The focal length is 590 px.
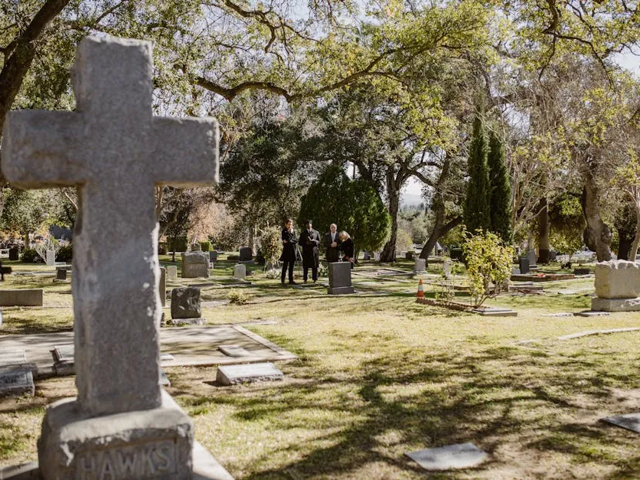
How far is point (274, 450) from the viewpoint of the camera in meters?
4.29

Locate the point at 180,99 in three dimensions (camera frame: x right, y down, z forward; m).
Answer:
(-2.32, -2.33, 9.84)

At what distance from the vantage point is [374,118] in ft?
95.6

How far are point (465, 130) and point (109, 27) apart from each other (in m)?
15.7

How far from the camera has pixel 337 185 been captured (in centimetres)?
3017

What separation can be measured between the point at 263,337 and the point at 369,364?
2141 mm

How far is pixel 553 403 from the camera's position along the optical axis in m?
5.59

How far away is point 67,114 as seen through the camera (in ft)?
10.2

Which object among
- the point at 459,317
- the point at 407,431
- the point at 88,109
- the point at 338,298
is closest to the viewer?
the point at 88,109

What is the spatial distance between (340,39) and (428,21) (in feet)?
5.91

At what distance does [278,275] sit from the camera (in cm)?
2159

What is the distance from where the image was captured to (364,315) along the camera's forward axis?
11501 mm

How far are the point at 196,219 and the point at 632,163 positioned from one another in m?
25.3

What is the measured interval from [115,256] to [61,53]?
8341 mm

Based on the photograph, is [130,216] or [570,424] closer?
[130,216]

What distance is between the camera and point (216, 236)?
4597 cm

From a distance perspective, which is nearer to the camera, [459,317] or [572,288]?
[459,317]

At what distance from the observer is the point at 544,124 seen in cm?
1723

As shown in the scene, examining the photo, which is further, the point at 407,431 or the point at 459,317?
the point at 459,317

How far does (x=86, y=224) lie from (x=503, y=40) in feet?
37.5

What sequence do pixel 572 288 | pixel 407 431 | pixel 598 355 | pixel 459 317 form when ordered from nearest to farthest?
pixel 407 431, pixel 598 355, pixel 459 317, pixel 572 288

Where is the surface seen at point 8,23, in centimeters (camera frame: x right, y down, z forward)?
(-572, -397, 1089)

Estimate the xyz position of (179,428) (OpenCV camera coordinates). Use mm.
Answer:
(-754, 1011, 3182)
